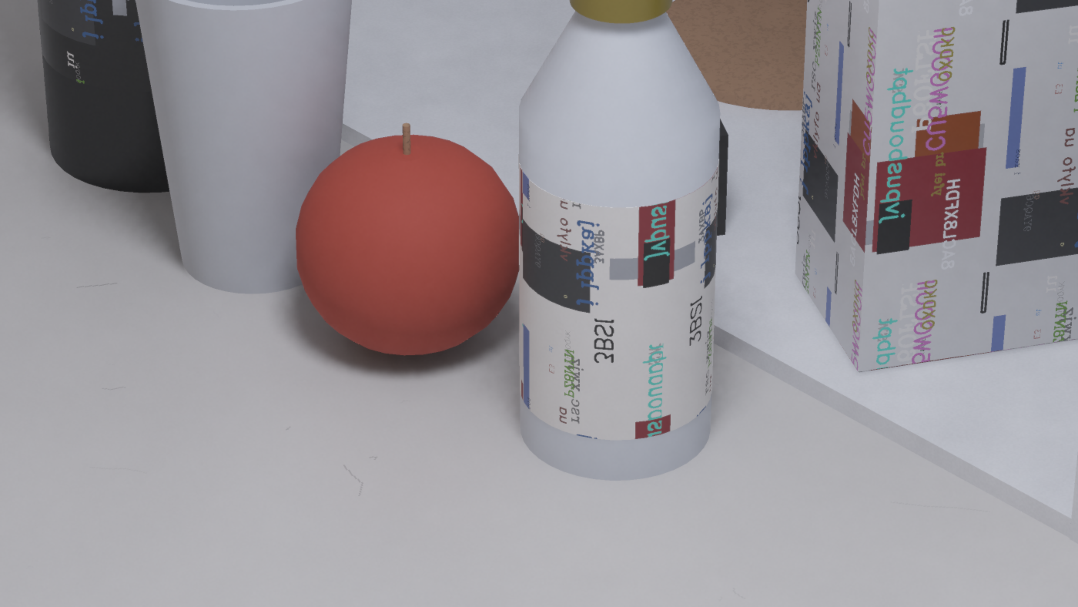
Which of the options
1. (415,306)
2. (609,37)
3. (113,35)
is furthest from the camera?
(113,35)

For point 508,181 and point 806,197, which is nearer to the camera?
point 806,197

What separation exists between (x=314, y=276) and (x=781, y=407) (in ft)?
0.50

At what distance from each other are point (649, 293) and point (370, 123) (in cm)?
23.9

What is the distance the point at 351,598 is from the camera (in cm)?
102.8

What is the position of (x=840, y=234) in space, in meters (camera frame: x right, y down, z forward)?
(0.095, -0.022, 1.114)

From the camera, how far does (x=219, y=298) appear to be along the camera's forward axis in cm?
116.9

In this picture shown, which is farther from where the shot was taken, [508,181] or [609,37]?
[508,181]

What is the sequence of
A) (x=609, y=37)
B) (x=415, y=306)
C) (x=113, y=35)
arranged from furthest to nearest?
(x=113, y=35), (x=415, y=306), (x=609, y=37)

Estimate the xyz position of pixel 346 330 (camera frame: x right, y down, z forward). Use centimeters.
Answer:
(-6.1, 0.8, 111.9)

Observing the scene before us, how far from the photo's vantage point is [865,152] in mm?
1079

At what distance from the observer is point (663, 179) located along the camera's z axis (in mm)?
1026

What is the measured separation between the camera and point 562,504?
1.07 meters

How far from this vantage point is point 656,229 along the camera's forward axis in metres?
1.03

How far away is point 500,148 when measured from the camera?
124.1 cm

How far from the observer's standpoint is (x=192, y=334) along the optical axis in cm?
115.0

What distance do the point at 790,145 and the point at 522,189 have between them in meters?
0.22

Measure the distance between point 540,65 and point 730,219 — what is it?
5.07 inches

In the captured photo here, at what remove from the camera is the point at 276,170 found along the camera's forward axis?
114.3cm

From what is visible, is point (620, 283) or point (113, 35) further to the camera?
point (113, 35)

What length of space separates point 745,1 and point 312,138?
24.6cm

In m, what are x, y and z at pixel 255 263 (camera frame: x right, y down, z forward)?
(-0.094, -0.013, 1.164)

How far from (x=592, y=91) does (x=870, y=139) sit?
0.10 metres
